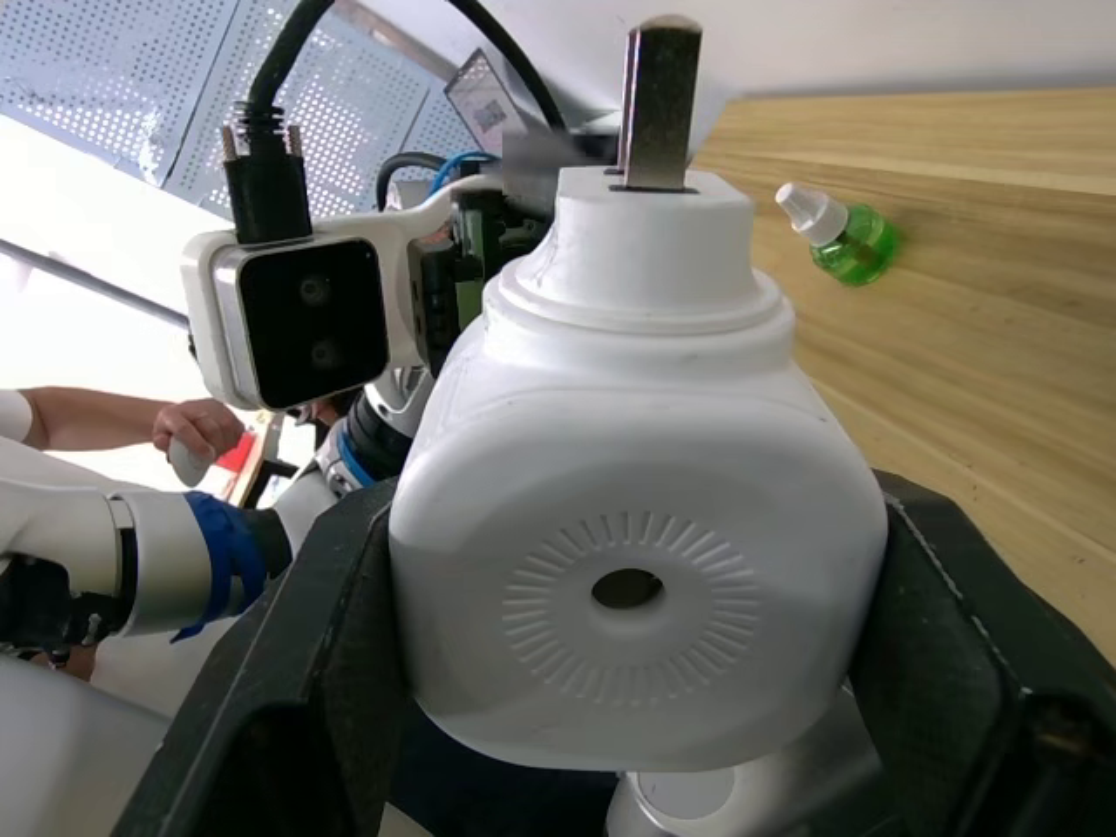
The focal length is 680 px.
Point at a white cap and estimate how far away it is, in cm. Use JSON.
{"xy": [820, 218], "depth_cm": 40.0}
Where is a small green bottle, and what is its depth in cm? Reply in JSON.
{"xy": [855, 243], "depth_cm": 40.5}
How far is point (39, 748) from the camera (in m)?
0.199
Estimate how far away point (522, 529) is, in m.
0.073
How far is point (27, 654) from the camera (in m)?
0.267
